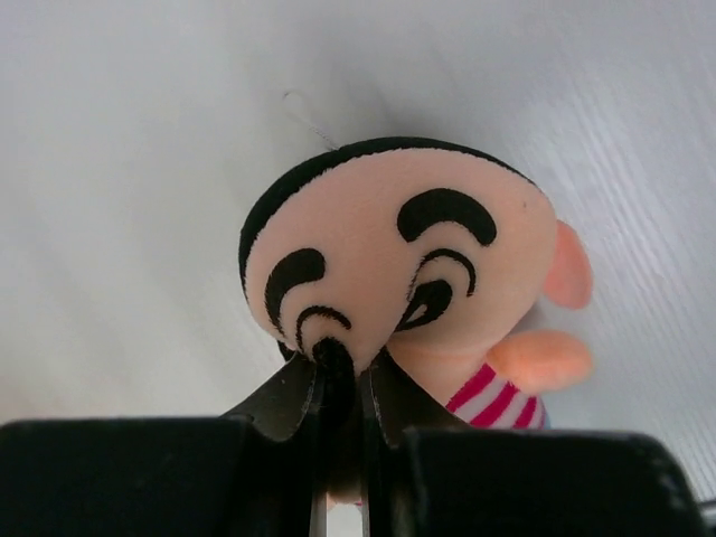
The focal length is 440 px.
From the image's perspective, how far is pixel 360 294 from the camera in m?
0.10

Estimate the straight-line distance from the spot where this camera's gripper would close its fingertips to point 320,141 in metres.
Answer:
0.10

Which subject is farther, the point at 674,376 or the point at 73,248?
the point at 73,248

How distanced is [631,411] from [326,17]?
0.23 m

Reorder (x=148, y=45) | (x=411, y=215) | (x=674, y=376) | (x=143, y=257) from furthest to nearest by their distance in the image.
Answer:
(x=143, y=257)
(x=148, y=45)
(x=674, y=376)
(x=411, y=215)

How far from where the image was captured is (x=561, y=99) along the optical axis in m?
0.18

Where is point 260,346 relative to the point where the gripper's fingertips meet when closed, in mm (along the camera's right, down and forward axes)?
(-50, 21, 93)

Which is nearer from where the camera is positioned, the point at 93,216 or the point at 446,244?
the point at 446,244

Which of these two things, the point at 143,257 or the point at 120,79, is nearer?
the point at 120,79

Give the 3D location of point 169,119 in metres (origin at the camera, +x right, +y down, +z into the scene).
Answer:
(-0.096, -0.078, 0.222)

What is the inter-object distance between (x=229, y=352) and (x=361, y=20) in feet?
0.60

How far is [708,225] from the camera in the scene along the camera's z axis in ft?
0.58

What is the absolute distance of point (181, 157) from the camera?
0.742 ft

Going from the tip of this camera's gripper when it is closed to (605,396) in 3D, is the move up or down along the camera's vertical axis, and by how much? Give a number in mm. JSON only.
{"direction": "down", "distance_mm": 38}

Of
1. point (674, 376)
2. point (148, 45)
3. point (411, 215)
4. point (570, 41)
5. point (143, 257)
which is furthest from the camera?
point (143, 257)

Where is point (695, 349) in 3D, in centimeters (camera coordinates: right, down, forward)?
(14.7, 3.4, 18.8)

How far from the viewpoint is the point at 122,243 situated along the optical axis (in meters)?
0.25

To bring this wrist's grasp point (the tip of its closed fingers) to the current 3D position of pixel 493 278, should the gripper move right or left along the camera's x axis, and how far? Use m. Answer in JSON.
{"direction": "right", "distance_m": 0.041}

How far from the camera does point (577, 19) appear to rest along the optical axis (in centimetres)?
17.0

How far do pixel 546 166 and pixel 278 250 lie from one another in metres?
0.13

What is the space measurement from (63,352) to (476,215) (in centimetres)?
28.4

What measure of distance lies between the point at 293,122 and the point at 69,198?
14.5 centimetres

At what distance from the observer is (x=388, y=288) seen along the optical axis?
10.6 cm

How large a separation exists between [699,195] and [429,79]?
12.0 centimetres

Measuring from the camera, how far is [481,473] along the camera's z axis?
32 mm

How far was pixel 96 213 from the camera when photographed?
9.74 inches

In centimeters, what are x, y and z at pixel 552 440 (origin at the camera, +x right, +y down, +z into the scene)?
(1.5, 1.3, 3.4)
